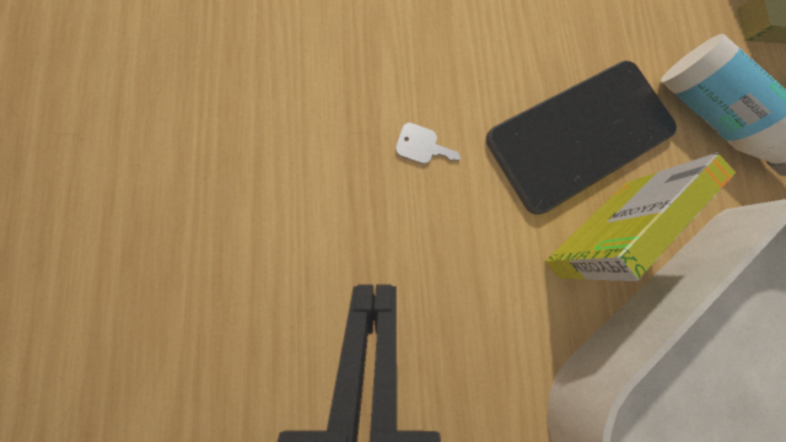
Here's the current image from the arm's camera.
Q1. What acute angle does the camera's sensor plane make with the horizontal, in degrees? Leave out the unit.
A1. 12

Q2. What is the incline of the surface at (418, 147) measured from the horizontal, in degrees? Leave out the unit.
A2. 0

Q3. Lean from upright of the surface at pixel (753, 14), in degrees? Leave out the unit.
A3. 0

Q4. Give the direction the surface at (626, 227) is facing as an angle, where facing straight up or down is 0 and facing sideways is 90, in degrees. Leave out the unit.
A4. 90

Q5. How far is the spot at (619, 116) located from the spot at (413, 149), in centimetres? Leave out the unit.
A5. 17.4

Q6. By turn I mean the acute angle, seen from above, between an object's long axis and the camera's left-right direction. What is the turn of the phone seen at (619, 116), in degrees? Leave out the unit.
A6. 30

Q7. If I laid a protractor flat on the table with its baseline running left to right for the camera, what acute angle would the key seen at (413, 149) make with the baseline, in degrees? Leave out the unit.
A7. 18

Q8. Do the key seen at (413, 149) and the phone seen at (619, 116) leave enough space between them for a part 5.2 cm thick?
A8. Nope

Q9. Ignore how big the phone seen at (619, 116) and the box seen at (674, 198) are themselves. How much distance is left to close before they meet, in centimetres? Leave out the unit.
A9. 1.3

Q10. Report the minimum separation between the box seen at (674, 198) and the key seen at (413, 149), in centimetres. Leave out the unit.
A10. 9.8

